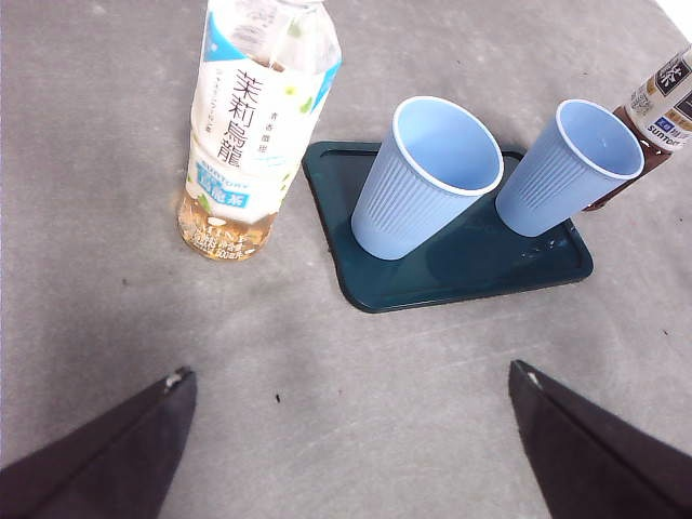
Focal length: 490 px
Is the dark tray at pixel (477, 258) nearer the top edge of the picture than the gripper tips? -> Yes.
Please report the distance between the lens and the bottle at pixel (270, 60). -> 0.217 m.
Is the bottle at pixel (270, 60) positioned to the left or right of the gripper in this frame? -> Left.
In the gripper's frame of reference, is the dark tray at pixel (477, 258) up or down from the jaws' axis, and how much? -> Down: 0.080 m.
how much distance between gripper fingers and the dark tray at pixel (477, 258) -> 0.331 m.
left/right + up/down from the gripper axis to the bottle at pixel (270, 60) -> Left: 0.038 m, up: 0.078 m.
